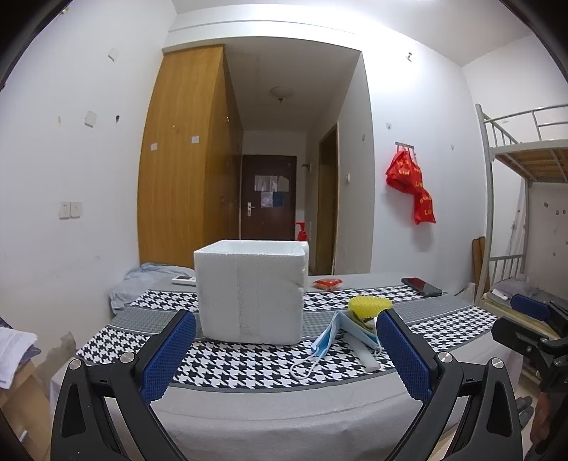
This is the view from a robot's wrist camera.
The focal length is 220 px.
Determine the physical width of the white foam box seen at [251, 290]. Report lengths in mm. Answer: Approximately 175 mm.
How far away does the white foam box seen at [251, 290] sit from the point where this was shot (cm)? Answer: Approximately 33.3 cm.
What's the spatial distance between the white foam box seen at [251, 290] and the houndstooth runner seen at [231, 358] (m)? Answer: Approximately 0.116 m.
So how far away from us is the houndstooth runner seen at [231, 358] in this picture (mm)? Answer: Approximately 308 mm.
